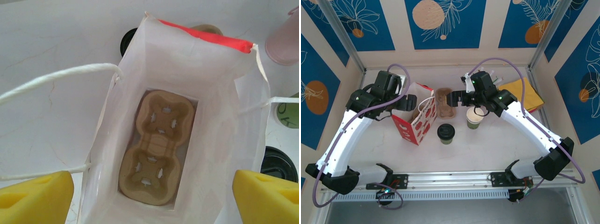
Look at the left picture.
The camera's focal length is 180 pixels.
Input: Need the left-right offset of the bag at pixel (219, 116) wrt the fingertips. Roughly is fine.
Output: right by 90mm
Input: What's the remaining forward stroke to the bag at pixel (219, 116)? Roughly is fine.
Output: 148mm
